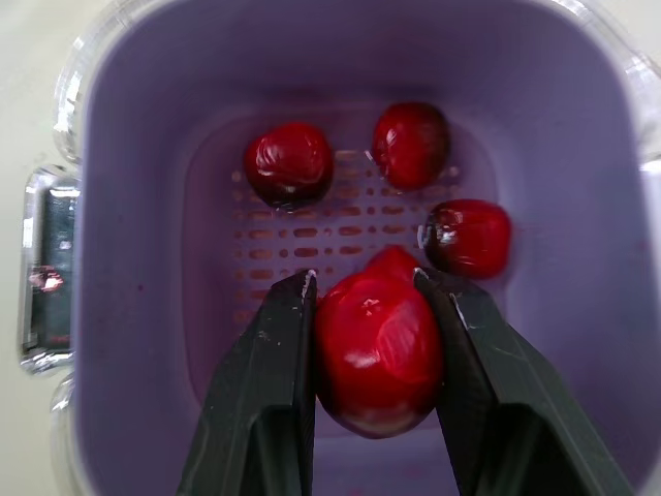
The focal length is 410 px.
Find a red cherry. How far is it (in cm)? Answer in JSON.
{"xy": [378, 350], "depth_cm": 6.9}
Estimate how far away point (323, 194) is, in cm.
15.4
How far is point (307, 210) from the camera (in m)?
0.157
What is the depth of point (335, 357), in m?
0.072
